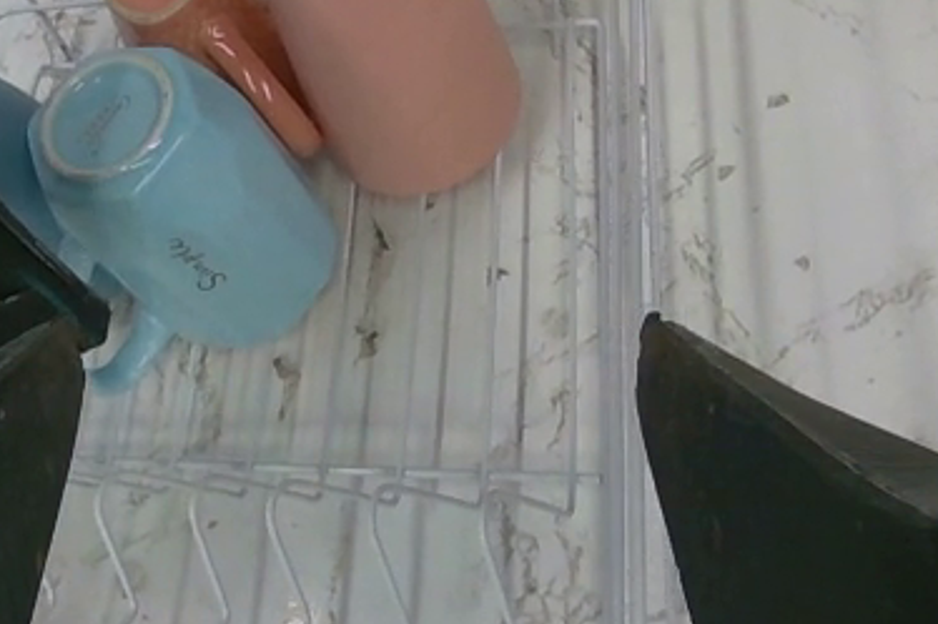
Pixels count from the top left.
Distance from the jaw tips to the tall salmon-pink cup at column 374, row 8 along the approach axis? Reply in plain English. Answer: Depth-wise, along the approach, the tall salmon-pink cup at column 374, row 8 lies in front of the fingers by 16.5 centimeters.
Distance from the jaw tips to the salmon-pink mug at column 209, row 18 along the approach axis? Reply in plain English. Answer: Depth-wise, along the approach, the salmon-pink mug at column 209, row 18 lies in front of the fingers by 20.7 centimeters.
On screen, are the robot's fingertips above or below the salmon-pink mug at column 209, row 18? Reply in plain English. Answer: The robot's fingertips appear below the salmon-pink mug at column 209, row 18 in the photo.
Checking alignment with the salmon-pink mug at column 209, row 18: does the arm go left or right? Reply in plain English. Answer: From the hand's current position, the salmon-pink mug at column 209, row 18 is to the left.
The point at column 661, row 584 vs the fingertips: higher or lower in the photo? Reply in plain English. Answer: The point at column 661, row 584 is lower in the photo.
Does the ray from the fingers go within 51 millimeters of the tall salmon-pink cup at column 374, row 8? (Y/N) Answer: N.
